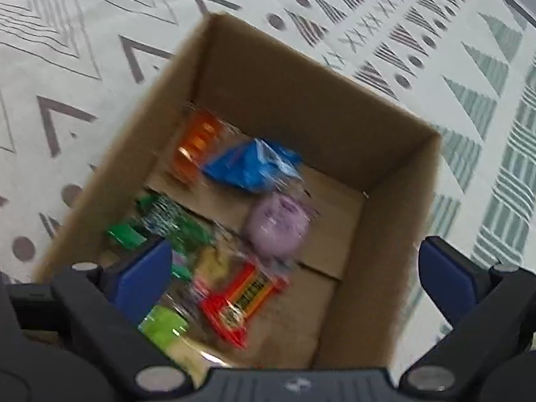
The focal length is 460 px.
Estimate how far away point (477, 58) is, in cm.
50.2
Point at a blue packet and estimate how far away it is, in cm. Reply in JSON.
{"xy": [252, 163], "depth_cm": 27.3}
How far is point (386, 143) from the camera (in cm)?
27.4
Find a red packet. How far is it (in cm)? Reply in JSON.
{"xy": [242, 300], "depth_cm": 24.3}
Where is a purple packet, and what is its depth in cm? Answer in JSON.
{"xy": [280, 225], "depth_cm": 25.9}
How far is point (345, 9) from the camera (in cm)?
45.5
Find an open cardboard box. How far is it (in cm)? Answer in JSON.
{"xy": [401, 216], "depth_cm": 25.4}
